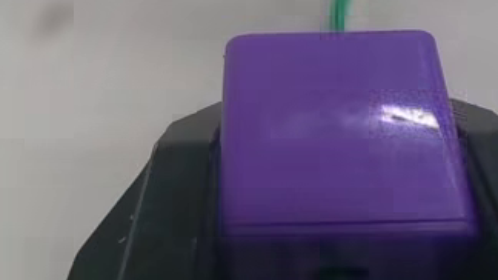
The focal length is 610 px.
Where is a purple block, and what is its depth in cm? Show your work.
Position in the image: (343, 176)
Endpoints: (221, 176), (462, 170)
Apparent span = sqrt((462 - 221)**2 + (176 - 170)**2) = 241 px
Physical span ~ 2.8 cm
Depth = focal length * physical span / apparent span = 610 * 2.8 / 241 = 7.1 cm
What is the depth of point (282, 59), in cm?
8.0
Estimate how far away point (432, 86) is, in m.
0.076
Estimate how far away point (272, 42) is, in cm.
8.2
